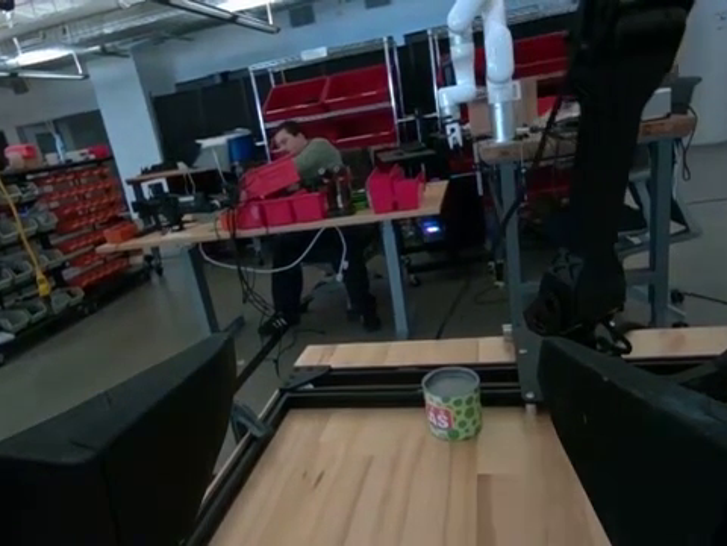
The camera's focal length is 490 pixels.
Is the surface at 568,436 more remote from the camera than the green can at pixel 452,404? Return a boolean.
Answer:
false
what's the real distance the green can at pixel 452,404 to the surface at 377,176
Reply in plain English.
Answer:
Roughly 5.8 feet.
Report the point-to-point distance between the surface at 314,284 and the surface at 664,191. Reply in plain English.
Answer:
I'd say 7.1 feet.
Work out how much farther the surface at 314,284 lies from the camera than the surface at 377,176 does. Reply in plain English.
Answer:
The surface at 314,284 is farther by 4.0 feet.
Of the surface at 317,69 and the surface at 432,505, is the latter farther from the camera? Return a boolean.
Answer:
false
